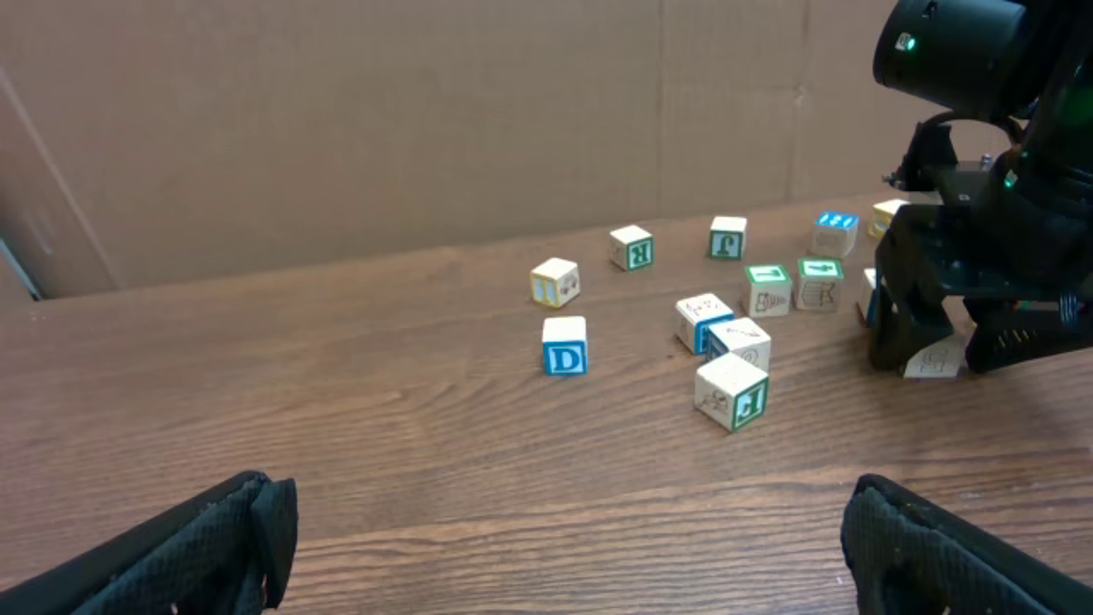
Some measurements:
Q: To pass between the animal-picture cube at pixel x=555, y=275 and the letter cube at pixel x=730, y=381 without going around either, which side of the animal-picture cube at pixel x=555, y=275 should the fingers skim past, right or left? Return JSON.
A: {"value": "right"}
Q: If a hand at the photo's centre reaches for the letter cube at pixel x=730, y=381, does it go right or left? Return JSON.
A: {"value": "right"}
